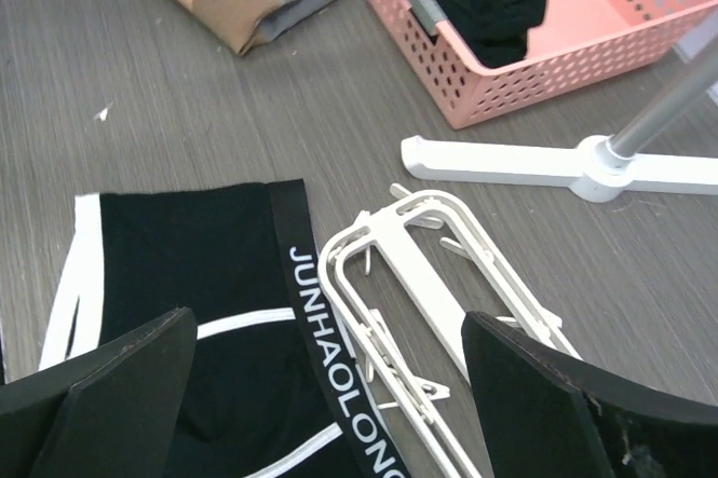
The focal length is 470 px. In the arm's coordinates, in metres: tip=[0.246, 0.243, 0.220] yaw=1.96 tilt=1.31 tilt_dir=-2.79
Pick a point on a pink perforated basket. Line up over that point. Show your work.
Pink perforated basket: pixel (634, 37)
Spot straight below the gripper: (294, 408)
Offset right in the picture ~ 0.289 m
Offset up in the picture ~ 0.312 m
Picture right, in the arm's axes = (cos(yaw), sin(yaw)) = (cos(1.96), sin(1.96)) = (-0.379, 0.925)
Picture up, in the arm's axes = (-sin(yaw), cos(yaw)) = (-0.925, -0.379)
Move = offset right * picture right + offset up * picture up = 0.289 * (-0.379, 0.925) + 0.312 * (-0.925, -0.379) = (-0.398, 0.149) m
Target = tip + move = (0.246, 0.243) + (-0.398, 0.149) = (-0.152, 0.392) m
Length of the move = sqrt((-0.398)**2 + 0.149**2) = 0.425 m
Already lined up (within 0.02 m)? 0.425 >= 0.02, so no
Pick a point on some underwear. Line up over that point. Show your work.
Underwear: pixel (284, 450)
Spot straight below the gripper: (294, 408)
Offset right in the picture ~ -0.006 m
Offset up in the picture ~ -0.027 m
Picture right, in the arm's axes = (cos(yaw), sin(yaw)) = (cos(1.96), sin(1.96)) = (-0.379, 0.925)
Picture up, in the arm's axes = (-sin(yaw), cos(yaw)) = (-0.925, -0.379)
Move = offset right * picture right + offset up * picture up = -0.006 * (-0.379, 0.925) + (-0.027) * (-0.925, -0.379) = (0.027, 0.005) m
Target = tip + move = (0.246, 0.243) + (0.027, 0.005) = (0.273, 0.248) m
Length of the move = sqrt(0.027**2 + 0.005**2) = 0.027 m
Already lined up (within 0.02 m)? 0.027 >= 0.02, so no
